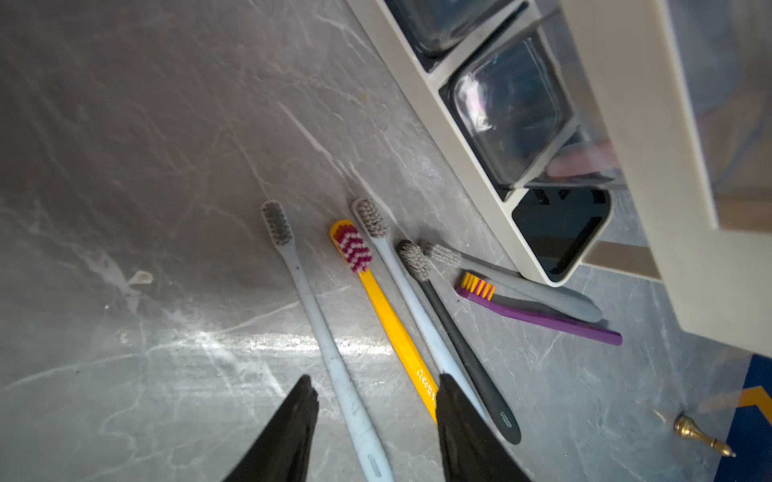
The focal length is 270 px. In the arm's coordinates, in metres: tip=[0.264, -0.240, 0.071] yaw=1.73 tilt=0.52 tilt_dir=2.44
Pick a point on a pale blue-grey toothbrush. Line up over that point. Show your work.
Pale blue-grey toothbrush: at (318, 318)
Where the gripper would land: (336, 322)
Gap right in the image ≈ -0.011 m
Gap up in the image ≈ 0.004 m
Image right, in the arm's axes = (cos(yaw), sin(yaw)) = (cos(1.73), sin(1.73)) = (-0.159, 0.987)
Image up, in the arm's axes = (-sin(yaw), cos(yaw)) = (-0.987, -0.159)
Move = gap right · image right + gap up · image up = -0.011 · (-0.159, 0.987) + 0.004 · (-0.987, -0.159) = (-0.002, -0.011) m
Goal = tip + move = (0.264, -0.240) + (-0.002, -0.011) = (0.262, -0.251) m
Length of the move = √((-0.002)² + (-0.011)²) = 0.011 m
Lined up to begin with (within 0.02 m)? 0.011 < 0.02, so yes
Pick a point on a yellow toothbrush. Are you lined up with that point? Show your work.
Yellow toothbrush: at (388, 325)
Where the gripper would land: (336, 322)
Gap right in the image ≈ 0.028 m
Gap up in the image ≈ -0.004 m
Image right, in the arm's axes = (cos(yaw), sin(yaw)) = (cos(1.73), sin(1.73)) = (-0.159, 0.987)
Image up, in the arm's axes = (-sin(yaw), cos(yaw)) = (-0.987, -0.159)
Move = gap right · image right + gap up · image up = 0.028 · (-0.159, 0.987) + (-0.004) · (-0.987, -0.159) = (-0.001, 0.028) m
Goal = tip + move = (0.264, -0.240) + (-0.001, 0.028) = (0.263, -0.212) m
Length of the move = √((-0.001)² + 0.028²) = 0.028 m
Lined up (within 0.02 m)? 0.028 ≥ 0.02, so no
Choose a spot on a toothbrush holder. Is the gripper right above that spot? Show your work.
Toothbrush holder: at (451, 138)
Where the gripper would land: (336, 322)
Gap right in the image ≈ 0.059 m
Gap up in the image ≈ 0.091 m
Image right, in the arm's axes = (cos(yaw), sin(yaw)) = (cos(1.73), sin(1.73)) = (-0.159, 0.987)
Image up, in the arm's axes = (-sin(yaw), cos(yaw)) = (-0.987, -0.159)
Move = gap right · image right + gap up · image up = 0.059 · (-0.159, 0.987) + 0.091 · (-0.987, -0.159) = (-0.099, 0.044) m
Goal = tip + move = (0.264, -0.240) + (-0.099, 0.044) = (0.165, -0.196) m
Length of the move = √((-0.099)² + 0.044²) = 0.108 m
Lined up (within 0.02 m)? 0.108 ≥ 0.02, so no
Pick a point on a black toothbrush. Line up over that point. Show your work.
Black toothbrush: at (463, 342)
Where the gripper would land: (336, 322)
Gap right in the image ≈ 0.081 m
Gap up in the image ≈ -0.025 m
Image right, in the arm's axes = (cos(yaw), sin(yaw)) = (cos(1.73), sin(1.73)) = (-0.159, 0.987)
Image up, in the arm's axes = (-sin(yaw), cos(yaw)) = (-0.987, -0.159)
Move = gap right · image right + gap up · image up = 0.081 · (-0.159, 0.987) + (-0.025) · (-0.987, -0.159) = (0.012, 0.084) m
Goal = tip + move = (0.264, -0.240) + (0.012, 0.084) = (0.276, -0.156) m
Length of the move = √(0.012² + 0.084²) = 0.085 m
Lined up to begin with (within 0.02 m)? 0.085 ≥ 0.02, so no
